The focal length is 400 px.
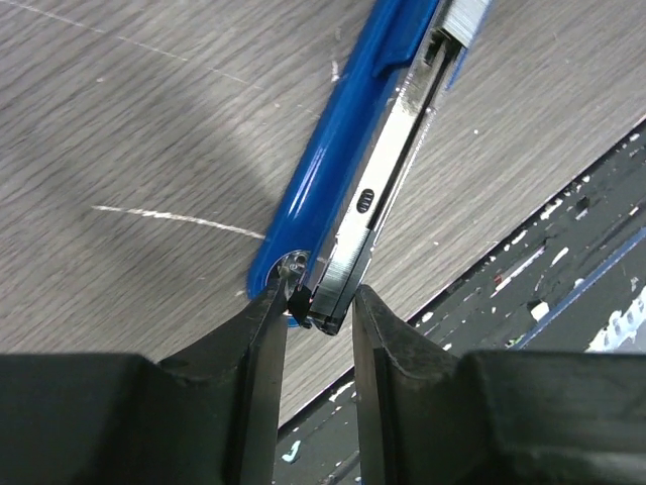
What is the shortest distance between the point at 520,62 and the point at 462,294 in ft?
0.365

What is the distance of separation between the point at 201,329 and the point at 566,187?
19.5 cm

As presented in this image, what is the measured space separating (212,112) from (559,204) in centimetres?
17.9

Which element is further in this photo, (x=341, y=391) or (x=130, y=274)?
(x=341, y=391)

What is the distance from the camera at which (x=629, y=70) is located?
19.7 centimetres

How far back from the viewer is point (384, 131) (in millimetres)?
131

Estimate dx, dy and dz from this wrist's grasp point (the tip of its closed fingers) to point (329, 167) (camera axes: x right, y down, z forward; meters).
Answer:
(0.005, -0.046, 0.002)

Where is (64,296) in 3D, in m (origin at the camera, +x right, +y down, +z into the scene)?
(-0.091, 0.018, 0.138)

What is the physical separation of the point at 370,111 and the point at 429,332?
0.376ft

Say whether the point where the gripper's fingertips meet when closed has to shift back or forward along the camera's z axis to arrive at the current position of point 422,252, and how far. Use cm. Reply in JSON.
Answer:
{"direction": "forward", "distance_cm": 3.6}

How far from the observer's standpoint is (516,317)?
22.0 centimetres

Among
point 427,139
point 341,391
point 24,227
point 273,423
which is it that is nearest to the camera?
point 273,423

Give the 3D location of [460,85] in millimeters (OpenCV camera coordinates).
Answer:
(58, -67, 167)

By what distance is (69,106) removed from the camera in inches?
4.82

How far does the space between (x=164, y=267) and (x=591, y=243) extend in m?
0.228

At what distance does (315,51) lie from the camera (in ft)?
0.468

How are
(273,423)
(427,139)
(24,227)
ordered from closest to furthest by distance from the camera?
(273,423) < (24,227) < (427,139)

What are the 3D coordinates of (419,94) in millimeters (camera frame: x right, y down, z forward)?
(32, -50, 131)

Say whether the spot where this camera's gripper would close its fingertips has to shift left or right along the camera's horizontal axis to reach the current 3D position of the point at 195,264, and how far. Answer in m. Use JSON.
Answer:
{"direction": "left", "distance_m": 0.046}

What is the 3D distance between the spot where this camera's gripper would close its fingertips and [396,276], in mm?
50

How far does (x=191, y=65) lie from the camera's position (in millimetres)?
131

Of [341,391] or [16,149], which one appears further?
[341,391]

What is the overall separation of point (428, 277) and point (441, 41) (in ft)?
0.341

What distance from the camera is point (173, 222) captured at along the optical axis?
0.143 metres

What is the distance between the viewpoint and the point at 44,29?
0.377 ft

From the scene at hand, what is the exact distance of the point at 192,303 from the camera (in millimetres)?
155

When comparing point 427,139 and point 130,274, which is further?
point 427,139
